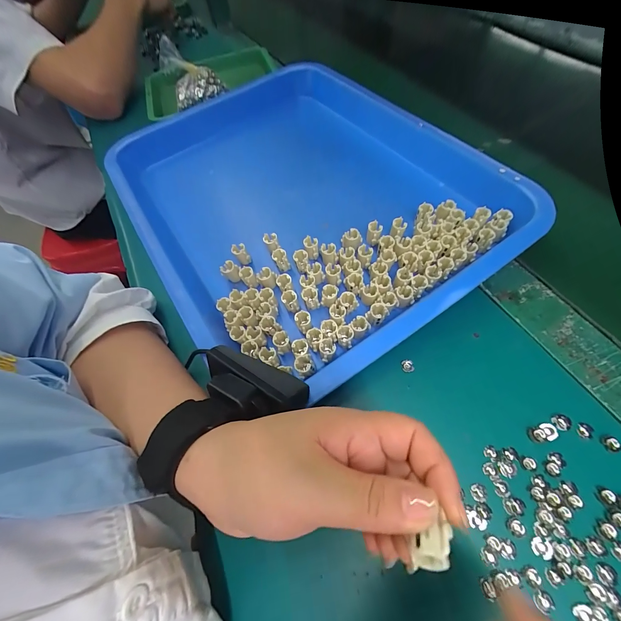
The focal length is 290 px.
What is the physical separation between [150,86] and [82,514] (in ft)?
2.05

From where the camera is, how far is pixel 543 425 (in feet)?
0.71

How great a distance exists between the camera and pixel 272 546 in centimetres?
21.4

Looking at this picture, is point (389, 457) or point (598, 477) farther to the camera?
point (598, 477)

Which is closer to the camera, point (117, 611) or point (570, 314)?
point (117, 611)

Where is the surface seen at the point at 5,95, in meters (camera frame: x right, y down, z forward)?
(-0.483, -0.341, 0.466)

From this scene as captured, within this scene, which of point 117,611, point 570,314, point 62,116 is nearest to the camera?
point 117,611

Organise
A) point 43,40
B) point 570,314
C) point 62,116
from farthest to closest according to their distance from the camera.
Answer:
point 62,116
point 43,40
point 570,314

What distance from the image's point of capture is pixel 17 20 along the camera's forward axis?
1.353 feet

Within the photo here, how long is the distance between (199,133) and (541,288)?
1.555ft

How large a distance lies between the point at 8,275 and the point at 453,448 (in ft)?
1.10

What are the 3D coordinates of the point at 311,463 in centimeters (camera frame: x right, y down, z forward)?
(0.0, 6.6, 12.6)

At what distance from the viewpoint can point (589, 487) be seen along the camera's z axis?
197 millimetres

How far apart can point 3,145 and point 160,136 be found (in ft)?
1.45

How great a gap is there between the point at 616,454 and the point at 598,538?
0.185ft

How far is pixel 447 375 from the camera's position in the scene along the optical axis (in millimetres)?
243

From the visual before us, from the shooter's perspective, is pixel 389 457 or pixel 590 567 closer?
pixel 389 457

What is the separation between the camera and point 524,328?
25.4 cm

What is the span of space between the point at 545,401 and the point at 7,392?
0.34 meters

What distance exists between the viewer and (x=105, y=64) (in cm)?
67.2

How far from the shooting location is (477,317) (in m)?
0.26

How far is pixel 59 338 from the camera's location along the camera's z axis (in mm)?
213

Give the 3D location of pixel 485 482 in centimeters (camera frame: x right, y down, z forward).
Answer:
(12.2, 12.1, 20.6)
